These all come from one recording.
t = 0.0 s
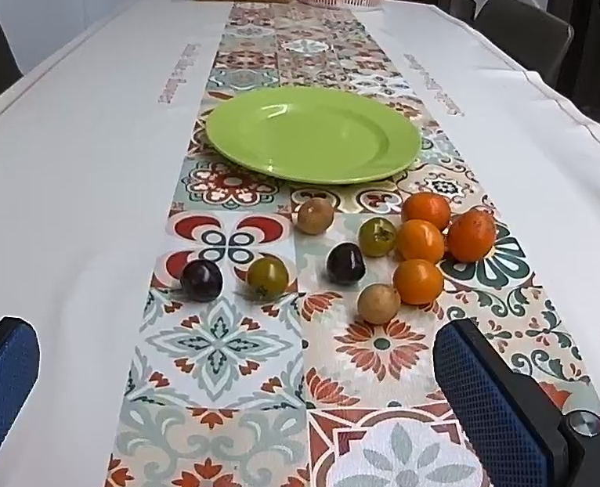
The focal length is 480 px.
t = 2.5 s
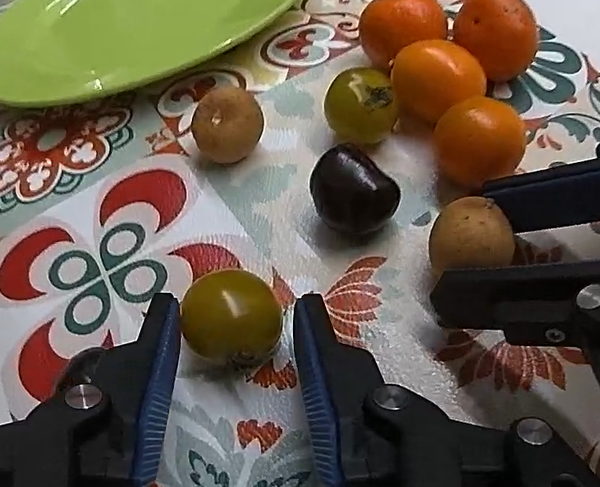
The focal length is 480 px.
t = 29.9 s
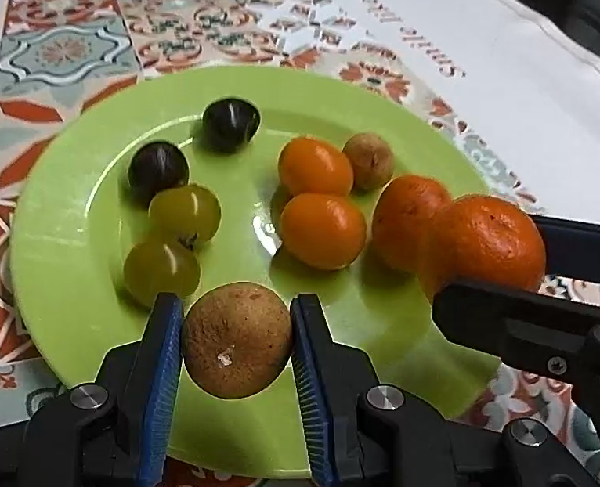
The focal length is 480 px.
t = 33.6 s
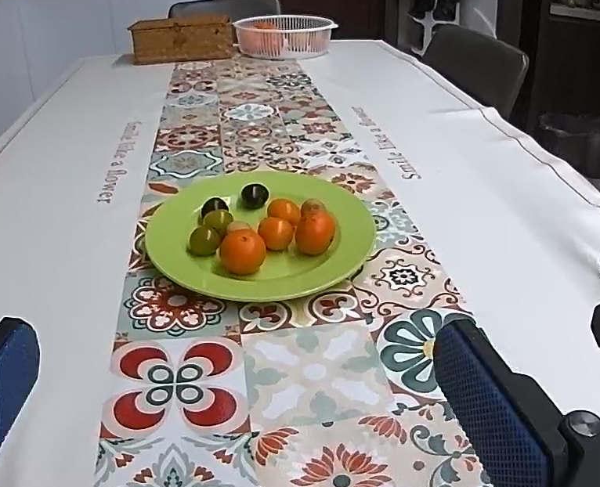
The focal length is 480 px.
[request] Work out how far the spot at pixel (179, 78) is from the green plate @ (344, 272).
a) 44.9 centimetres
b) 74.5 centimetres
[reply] b
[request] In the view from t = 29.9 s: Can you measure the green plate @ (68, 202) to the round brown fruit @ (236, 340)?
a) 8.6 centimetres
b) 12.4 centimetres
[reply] b
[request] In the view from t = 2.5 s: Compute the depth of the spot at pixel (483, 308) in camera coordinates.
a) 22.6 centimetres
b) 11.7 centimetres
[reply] b
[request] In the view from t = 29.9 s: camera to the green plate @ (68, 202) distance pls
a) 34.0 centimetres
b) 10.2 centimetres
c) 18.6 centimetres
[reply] c
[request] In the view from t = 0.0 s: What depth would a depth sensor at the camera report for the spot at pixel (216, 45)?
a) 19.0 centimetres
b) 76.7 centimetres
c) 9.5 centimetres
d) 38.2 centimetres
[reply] b
